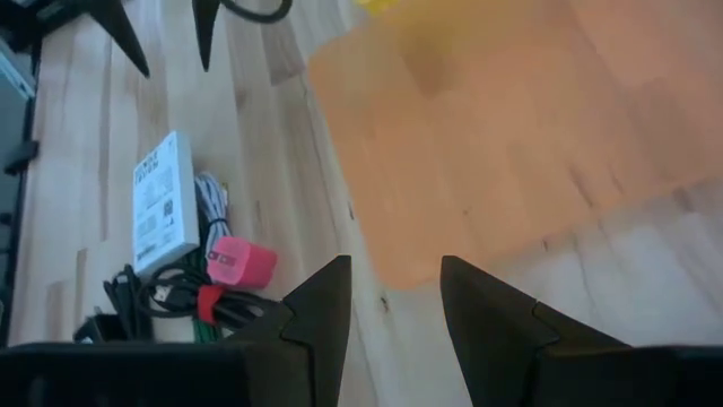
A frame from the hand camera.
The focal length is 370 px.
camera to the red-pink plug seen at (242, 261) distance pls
Around 10.9 inches.

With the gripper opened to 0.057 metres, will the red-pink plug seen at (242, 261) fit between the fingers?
yes

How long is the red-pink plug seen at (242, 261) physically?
2.0 inches.

